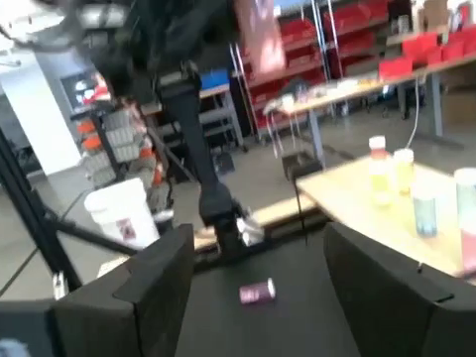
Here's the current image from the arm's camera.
Between saying the white cap at (467,175) is on the photo's right and saying it is on the photo's left, which is the mistake, the second or the first? -> The second
Would the white cap at (467,175) be cut away before the middle if you cropped the photo bit by bit from its right side? -> Yes
